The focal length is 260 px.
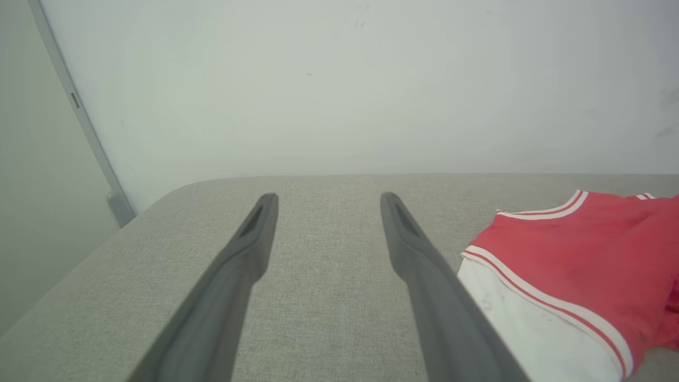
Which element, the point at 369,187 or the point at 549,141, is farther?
the point at 549,141

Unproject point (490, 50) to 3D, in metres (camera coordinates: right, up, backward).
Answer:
(0.325, 0.281, -0.538)

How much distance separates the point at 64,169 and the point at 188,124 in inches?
12.52

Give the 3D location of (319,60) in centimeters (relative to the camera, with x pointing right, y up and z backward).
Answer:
(-3.9, 27.0, -57.2)

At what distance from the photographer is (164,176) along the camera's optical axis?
2.479 ft

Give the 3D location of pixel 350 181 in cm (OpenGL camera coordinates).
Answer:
(2.4, 0.4, -46.1)

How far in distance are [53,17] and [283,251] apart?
79.3 cm

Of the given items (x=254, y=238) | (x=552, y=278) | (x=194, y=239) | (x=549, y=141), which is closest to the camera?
(x=254, y=238)

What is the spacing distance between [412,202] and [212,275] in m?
0.342

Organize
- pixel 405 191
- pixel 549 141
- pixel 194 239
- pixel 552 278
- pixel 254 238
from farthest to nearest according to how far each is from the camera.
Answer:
1. pixel 549 141
2. pixel 405 191
3. pixel 194 239
4. pixel 552 278
5. pixel 254 238

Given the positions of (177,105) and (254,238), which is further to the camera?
(177,105)

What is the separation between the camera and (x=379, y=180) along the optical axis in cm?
45.7

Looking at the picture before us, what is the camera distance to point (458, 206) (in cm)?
36.0

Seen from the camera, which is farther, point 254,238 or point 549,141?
point 549,141

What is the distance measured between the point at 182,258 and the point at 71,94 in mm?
656

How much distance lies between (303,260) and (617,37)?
0.773m

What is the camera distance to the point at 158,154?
720mm

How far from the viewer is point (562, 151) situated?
632mm

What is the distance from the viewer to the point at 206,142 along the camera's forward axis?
691 mm

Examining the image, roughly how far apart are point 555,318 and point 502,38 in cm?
54.6

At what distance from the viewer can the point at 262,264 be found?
0.083 m

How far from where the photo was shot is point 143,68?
1.985 feet

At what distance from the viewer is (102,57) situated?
596mm
